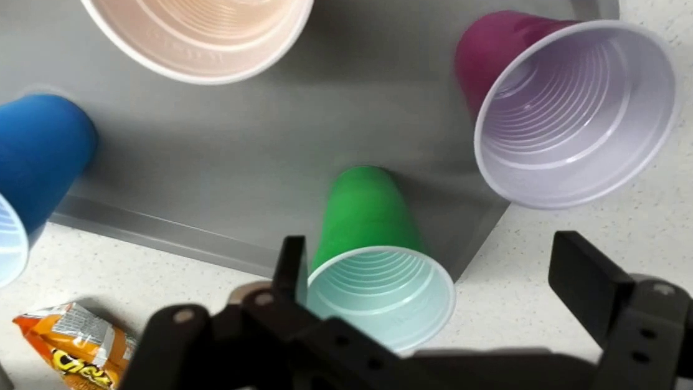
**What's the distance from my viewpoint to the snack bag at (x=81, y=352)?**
It's 38.7 centimetres away.

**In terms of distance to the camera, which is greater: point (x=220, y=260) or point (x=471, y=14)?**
point (x=220, y=260)

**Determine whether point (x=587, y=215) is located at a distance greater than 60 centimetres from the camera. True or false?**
false

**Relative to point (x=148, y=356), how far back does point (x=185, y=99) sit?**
Point (x=185, y=99) is farther by 22.9 centimetres.

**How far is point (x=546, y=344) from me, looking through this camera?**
It's roughly 48.1 centimetres from the lens.

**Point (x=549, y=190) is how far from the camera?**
About 24.5 centimetres from the camera.

